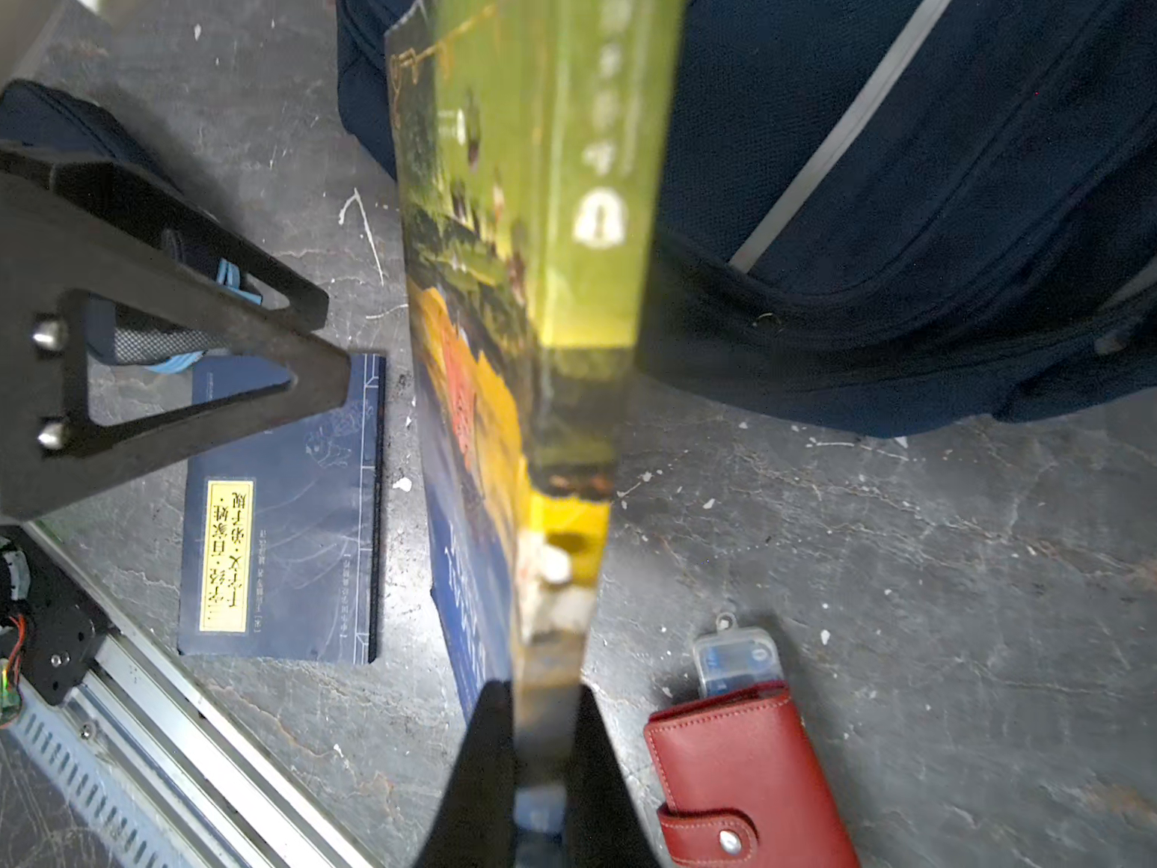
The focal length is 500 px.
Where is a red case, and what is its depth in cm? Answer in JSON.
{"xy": [734, 757], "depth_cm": 24.6}
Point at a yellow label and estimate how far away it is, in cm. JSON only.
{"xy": [230, 495], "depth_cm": 33.0}
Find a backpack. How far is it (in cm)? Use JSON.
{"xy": [973, 202], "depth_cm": 20.0}
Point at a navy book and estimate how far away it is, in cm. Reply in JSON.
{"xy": [280, 504], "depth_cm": 32.4}
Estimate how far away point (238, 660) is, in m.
0.342
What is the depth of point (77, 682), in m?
0.364
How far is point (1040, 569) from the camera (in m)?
0.248
